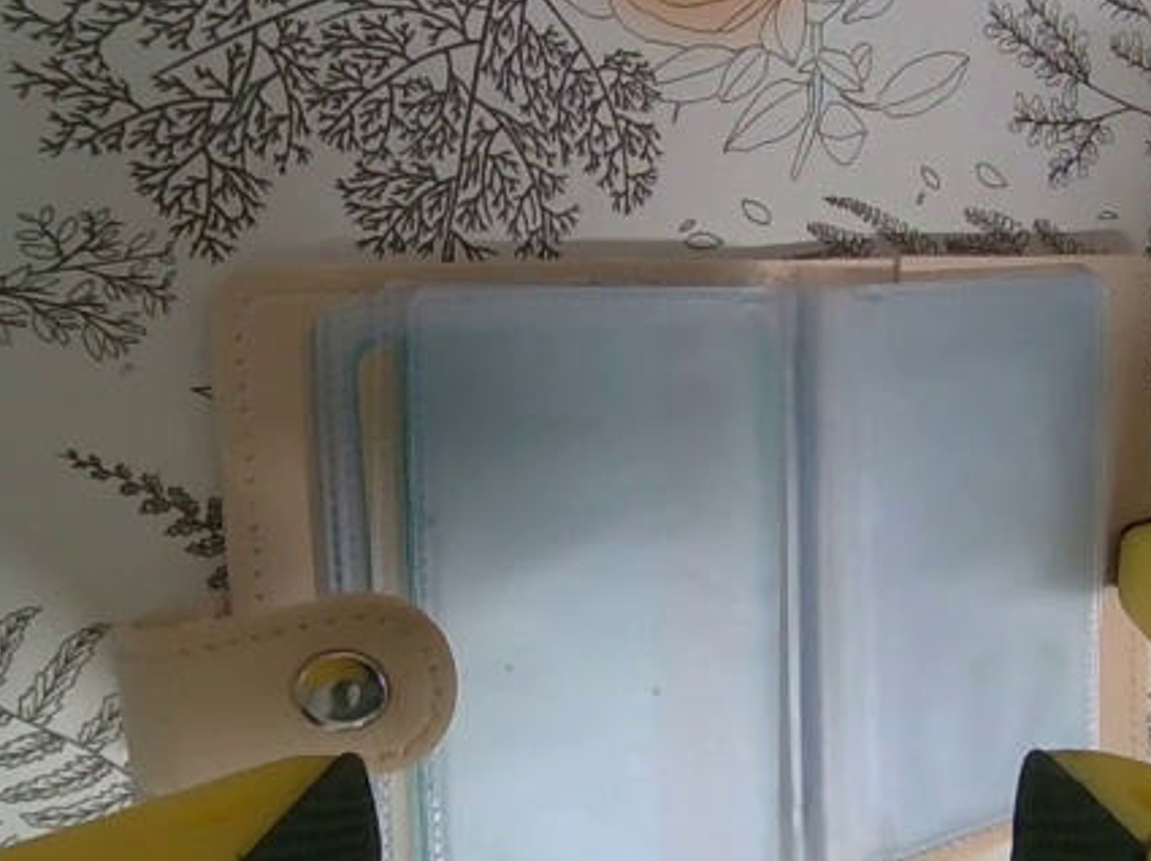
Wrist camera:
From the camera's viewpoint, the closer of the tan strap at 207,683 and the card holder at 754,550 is the tan strap.
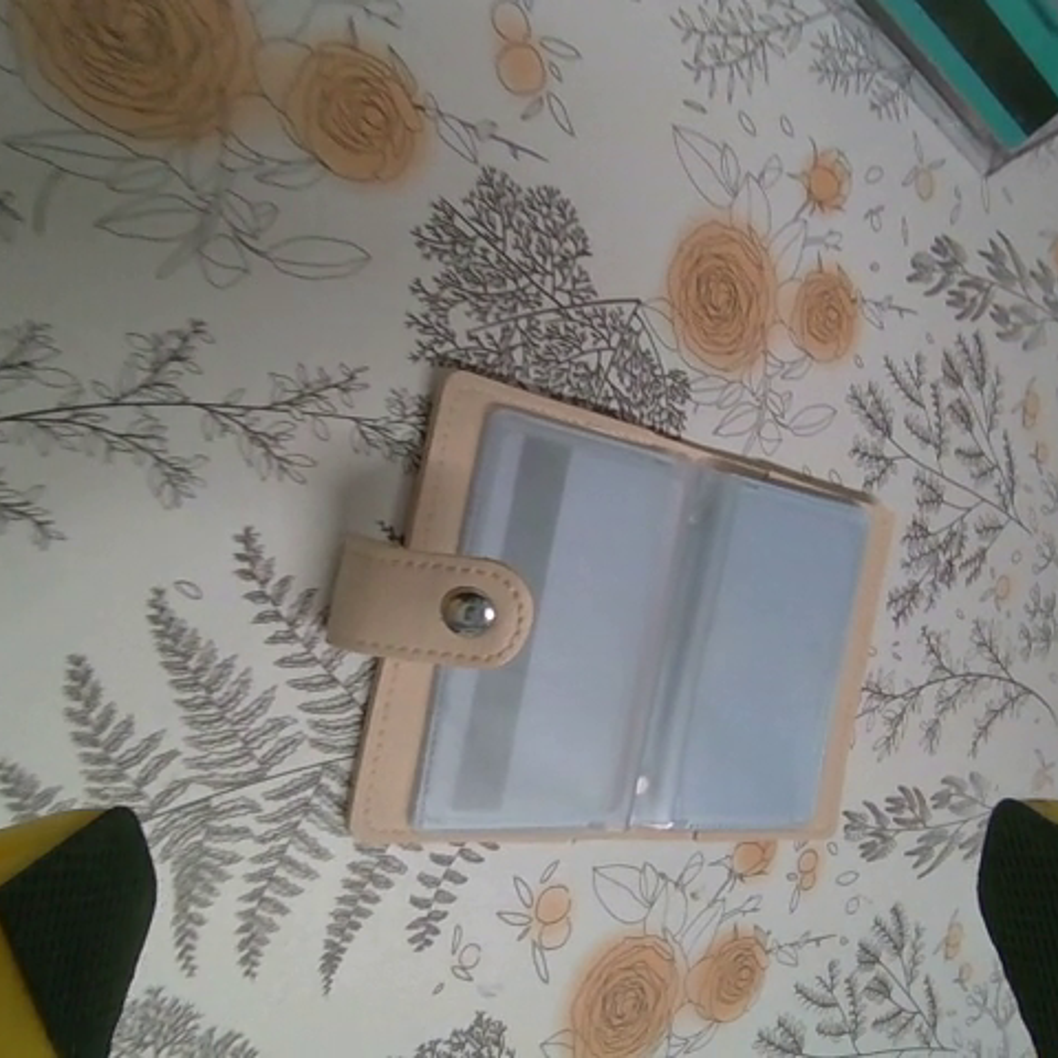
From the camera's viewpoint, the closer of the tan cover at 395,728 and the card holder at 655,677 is the tan cover.
